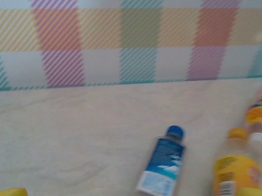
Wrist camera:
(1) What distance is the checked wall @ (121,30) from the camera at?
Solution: Estimated at 20 in.
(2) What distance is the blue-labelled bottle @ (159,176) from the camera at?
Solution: Estimated at 11 in.
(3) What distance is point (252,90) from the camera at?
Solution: Estimated at 22 in.
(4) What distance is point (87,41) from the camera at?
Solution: Estimated at 20 in.
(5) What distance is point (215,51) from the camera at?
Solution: Estimated at 23 in.
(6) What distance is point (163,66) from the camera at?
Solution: Estimated at 23 in.
